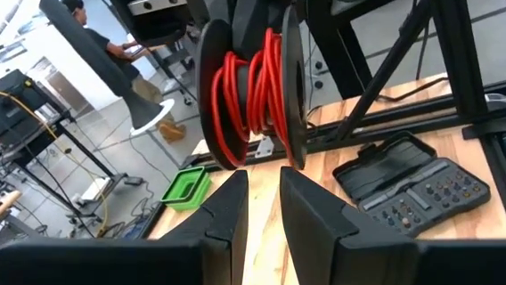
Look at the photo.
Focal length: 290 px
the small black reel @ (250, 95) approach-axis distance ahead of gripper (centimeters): 1.9
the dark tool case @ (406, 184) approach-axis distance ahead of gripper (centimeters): 29.7
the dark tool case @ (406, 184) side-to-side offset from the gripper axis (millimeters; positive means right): 249
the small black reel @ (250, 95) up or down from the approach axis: up
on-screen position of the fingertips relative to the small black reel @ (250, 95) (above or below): below
